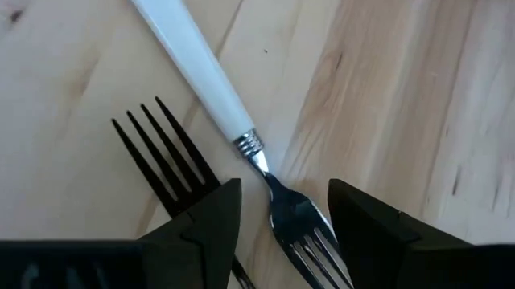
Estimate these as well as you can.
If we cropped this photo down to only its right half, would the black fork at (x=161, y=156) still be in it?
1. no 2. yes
1. no
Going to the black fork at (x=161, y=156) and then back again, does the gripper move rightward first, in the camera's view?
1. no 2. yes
1. no
